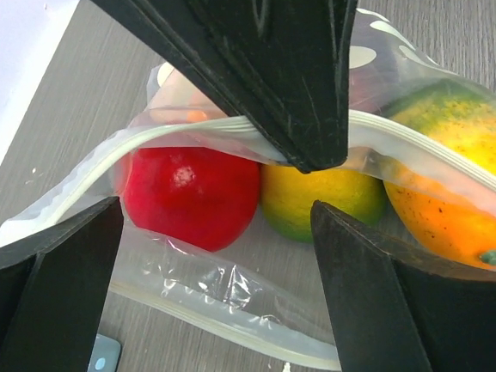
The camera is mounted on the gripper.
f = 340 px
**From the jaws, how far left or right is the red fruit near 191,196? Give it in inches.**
Left 0.5 in.

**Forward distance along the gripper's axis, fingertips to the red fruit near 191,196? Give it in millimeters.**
18 mm.

